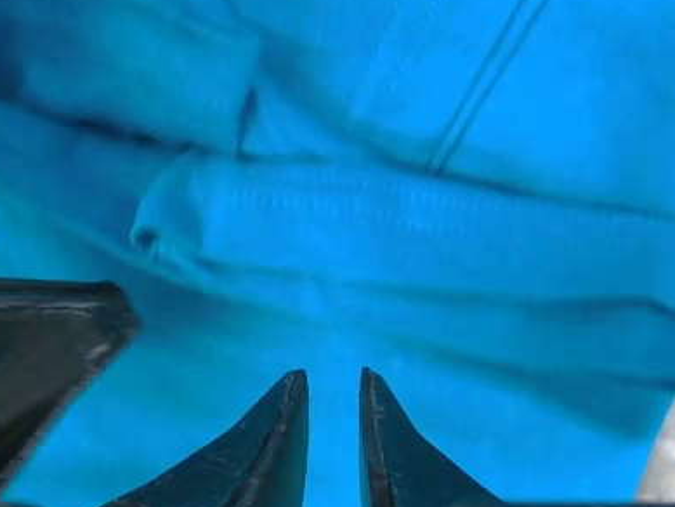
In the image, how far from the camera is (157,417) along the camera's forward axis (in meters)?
0.21

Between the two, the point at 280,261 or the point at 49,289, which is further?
the point at 49,289

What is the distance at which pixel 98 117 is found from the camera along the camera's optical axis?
169mm

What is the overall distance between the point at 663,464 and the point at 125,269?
15.4cm

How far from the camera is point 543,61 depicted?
0.15 metres

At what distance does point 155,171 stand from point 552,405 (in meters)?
0.11

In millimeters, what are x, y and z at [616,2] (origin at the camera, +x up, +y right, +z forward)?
(51, 57, 140)

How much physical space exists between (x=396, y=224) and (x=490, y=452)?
72mm

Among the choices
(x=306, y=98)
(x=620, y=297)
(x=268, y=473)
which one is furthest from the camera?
(x=306, y=98)

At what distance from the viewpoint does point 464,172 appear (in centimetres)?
16.2

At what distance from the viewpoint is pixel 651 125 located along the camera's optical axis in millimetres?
144

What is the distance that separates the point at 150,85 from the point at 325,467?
117 millimetres

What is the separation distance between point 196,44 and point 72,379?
8.7 centimetres

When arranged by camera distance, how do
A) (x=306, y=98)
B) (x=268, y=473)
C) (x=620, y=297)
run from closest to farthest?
(x=268, y=473), (x=620, y=297), (x=306, y=98)

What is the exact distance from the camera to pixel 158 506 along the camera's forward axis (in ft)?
0.25

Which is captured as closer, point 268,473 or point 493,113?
point 268,473

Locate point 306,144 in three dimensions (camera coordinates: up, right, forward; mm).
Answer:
(24, -7, 156)

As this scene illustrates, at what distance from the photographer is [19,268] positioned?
208 mm

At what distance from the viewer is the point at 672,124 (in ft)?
0.47

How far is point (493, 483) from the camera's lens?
180 mm

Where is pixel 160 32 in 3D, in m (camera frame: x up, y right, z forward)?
(0.048, -0.038, 0.153)

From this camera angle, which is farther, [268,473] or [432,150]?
[432,150]

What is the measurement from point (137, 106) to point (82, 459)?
0.12m
